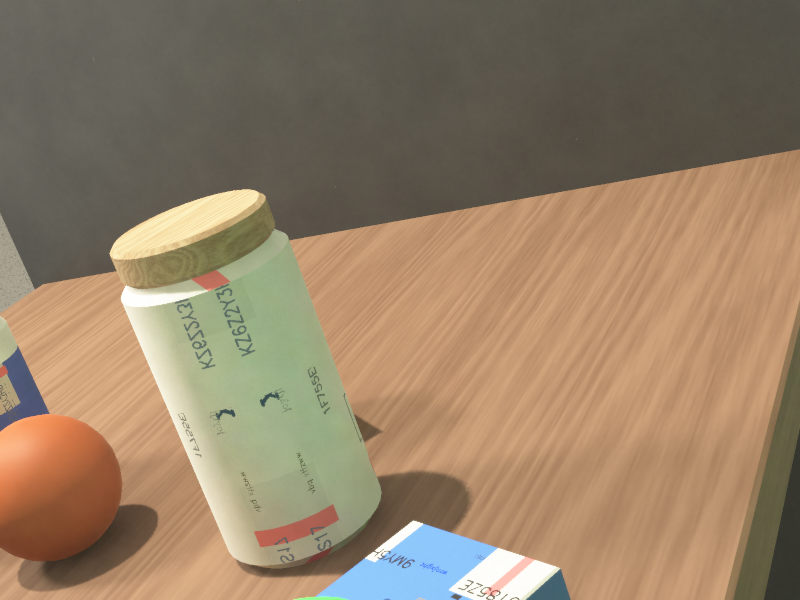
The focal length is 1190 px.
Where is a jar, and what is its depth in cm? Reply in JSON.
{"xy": [248, 378], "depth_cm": 44.5}
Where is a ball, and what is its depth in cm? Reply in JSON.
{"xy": [55, 487], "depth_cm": 51.6}
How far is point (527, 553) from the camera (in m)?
0.436
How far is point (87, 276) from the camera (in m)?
1.038
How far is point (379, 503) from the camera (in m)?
0.504
